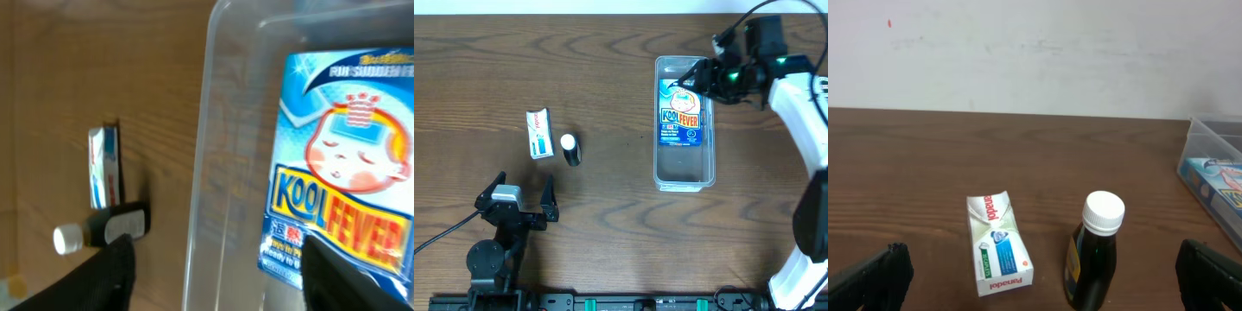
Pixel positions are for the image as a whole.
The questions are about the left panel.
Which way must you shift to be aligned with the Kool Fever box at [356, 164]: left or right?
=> right
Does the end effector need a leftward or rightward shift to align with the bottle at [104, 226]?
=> left
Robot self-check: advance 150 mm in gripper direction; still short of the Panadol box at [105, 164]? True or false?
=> true
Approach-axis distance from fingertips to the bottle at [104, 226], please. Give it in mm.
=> 195 mm
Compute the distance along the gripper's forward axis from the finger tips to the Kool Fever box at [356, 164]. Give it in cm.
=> 9.0 cm
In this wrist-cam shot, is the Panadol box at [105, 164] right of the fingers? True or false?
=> false
